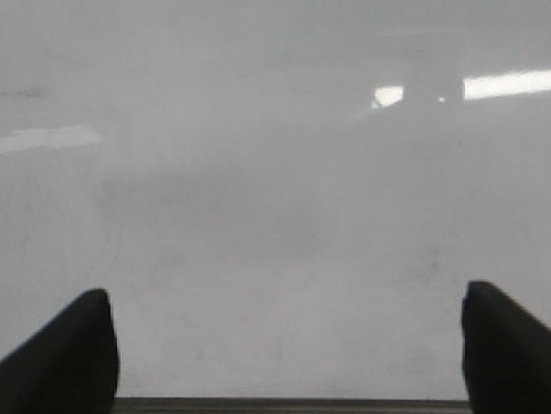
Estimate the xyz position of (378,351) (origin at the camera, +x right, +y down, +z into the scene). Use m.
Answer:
(0.042, 0.059, 0.261)

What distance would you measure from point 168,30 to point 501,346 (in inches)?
7.65

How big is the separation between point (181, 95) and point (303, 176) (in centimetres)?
6.0

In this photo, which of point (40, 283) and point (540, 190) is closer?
point (540, 190)

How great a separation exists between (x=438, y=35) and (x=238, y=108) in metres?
0.082

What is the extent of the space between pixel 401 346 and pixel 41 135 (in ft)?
0.580

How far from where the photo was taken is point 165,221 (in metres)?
0.271

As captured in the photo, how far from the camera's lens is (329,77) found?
0.240 m

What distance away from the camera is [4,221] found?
0.290 m

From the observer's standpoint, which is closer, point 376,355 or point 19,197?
point 376,355

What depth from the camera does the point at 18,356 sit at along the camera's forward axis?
9.3 centimetres

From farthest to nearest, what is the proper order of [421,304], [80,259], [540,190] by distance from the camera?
[80,259] → [421,304] → [540,190]

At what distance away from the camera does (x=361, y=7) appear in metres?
0.231

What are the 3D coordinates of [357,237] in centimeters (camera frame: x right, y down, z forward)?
(3.3, 1.2, 25.2)

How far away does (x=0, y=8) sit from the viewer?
0.266 m

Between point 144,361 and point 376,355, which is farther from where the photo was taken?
point 144,361

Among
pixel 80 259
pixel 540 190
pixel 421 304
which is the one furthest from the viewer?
pixel 80 259

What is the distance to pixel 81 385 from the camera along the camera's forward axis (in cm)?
9.9

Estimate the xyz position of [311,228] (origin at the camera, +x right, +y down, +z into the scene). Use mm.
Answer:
(15, 9, 256)

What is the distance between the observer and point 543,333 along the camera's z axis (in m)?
0.095

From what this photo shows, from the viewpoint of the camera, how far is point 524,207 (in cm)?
23.4

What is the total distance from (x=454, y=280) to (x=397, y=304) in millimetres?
24

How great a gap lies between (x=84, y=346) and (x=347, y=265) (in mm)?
166
